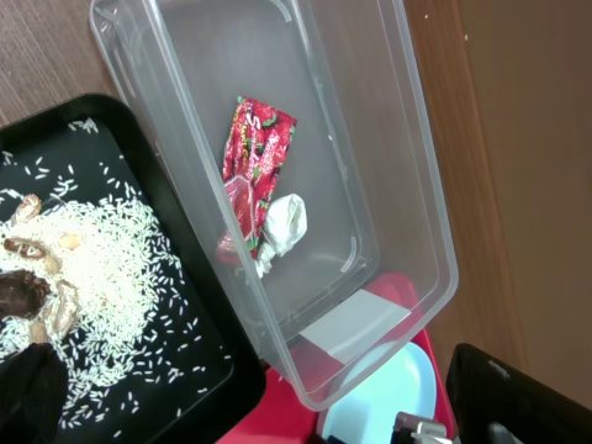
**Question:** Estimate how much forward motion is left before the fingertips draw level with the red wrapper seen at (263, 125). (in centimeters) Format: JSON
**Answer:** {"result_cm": 26.4}

